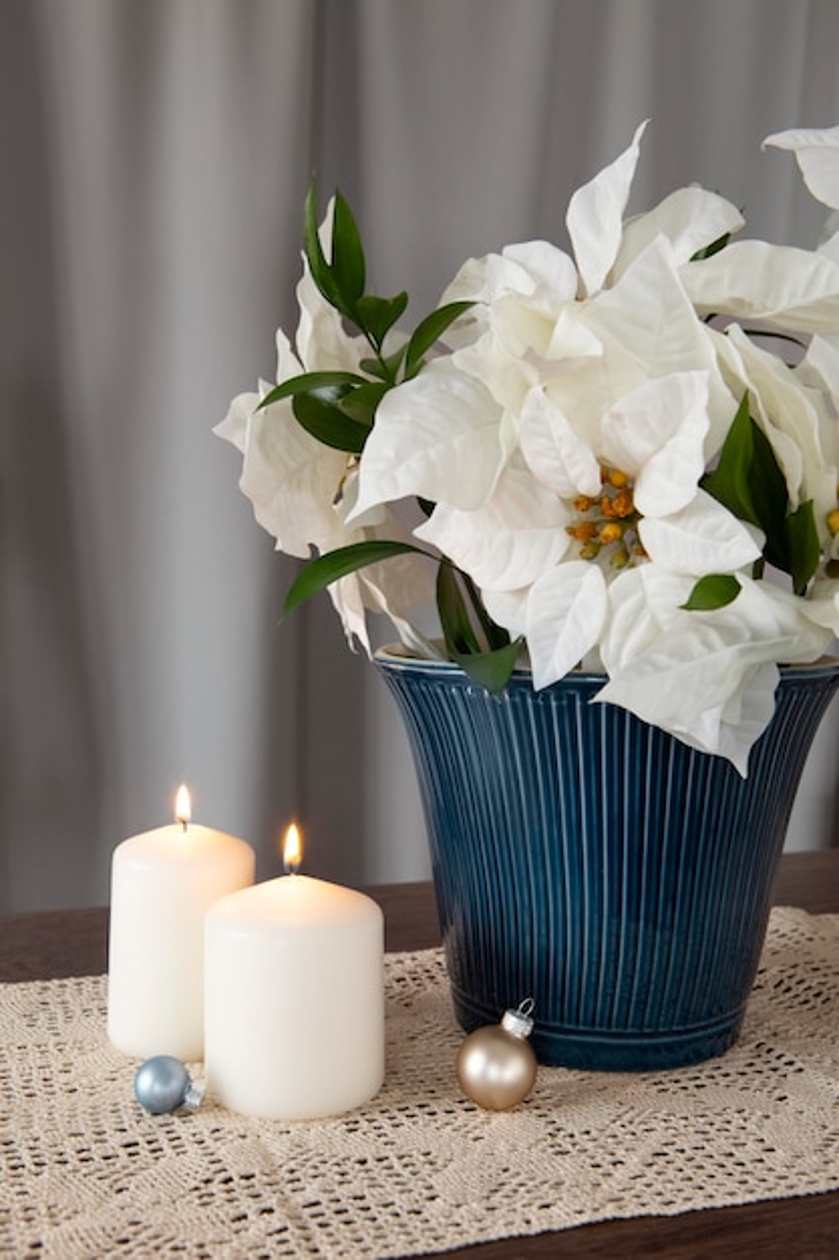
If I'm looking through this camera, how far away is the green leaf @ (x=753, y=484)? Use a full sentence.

In this image, the depth of the green leaf @ (x=753, y=484) is roughly 81.0 cm.

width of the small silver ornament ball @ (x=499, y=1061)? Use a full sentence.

The true width of the small silver ornament ball @ (x=499, y=1061) is 3.0 cm.

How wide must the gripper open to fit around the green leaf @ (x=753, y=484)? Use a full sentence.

The span of the green leaf @ (x=753, y=484) from edge to edge is 2.8 cm.

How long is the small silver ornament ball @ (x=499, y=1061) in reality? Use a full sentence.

Measured along its longest side, the small silver ornament ball @ (x=499, y=1061) is about 4.2 cm.

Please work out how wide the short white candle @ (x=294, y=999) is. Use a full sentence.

The span of the short white candle @ (x=294, y=999) from edge to edge is 6.6 cm.

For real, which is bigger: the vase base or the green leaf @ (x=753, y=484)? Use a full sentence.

Regardless of how they appear in the image, the bigger of the vase base and the green leaf @ (x=753, y=484) is the vase base.

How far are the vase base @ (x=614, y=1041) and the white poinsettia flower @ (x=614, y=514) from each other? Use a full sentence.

The real-world distance between the vase base @ (x=614, y=1041) and the white poinsettia flower @ (x=614, y=514) is approximately 21.6 cm.

